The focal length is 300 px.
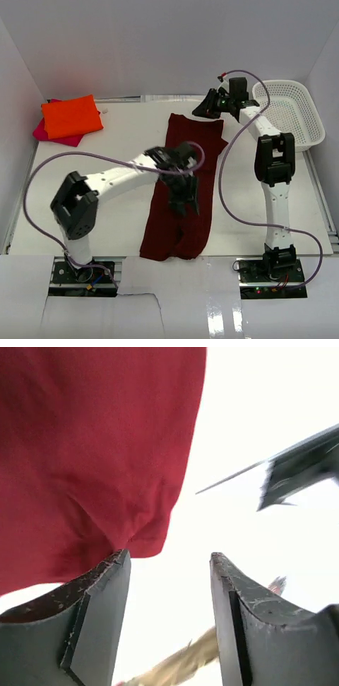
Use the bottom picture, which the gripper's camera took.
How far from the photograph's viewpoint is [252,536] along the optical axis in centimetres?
45.3

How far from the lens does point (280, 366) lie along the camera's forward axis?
0.225 meters

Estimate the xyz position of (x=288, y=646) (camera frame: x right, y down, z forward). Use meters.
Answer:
(0.019, 0.021, 0.046)

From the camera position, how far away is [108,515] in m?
0.247

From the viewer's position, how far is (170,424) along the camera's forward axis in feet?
0.701

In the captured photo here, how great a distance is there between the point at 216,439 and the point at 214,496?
0.077 meters

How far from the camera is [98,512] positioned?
0.243m

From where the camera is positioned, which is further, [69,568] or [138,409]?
[69,568]

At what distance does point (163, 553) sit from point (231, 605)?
0.283m

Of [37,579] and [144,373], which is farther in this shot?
[37,579]

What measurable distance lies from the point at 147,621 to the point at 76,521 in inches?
13.12

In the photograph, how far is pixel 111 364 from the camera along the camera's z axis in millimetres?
166

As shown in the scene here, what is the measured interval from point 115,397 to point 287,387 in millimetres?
148

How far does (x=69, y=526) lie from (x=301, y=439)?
0.245 metres

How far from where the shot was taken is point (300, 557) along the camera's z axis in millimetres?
667

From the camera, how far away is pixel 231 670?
85 millimetres

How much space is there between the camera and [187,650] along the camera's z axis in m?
0.758

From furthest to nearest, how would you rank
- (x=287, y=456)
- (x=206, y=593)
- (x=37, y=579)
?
(x=206, y=593), (x=287, y=456), (x=37, y=579)

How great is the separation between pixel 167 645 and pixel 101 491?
0.564 meters

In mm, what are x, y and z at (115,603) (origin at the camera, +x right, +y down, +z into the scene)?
(-21, 34, 118)

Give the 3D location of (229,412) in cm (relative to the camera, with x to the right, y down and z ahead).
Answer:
(4.7, -8.2, 23.8)

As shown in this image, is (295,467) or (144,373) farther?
(295,467)

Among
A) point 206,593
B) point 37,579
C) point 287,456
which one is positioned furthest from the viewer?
point 206,593
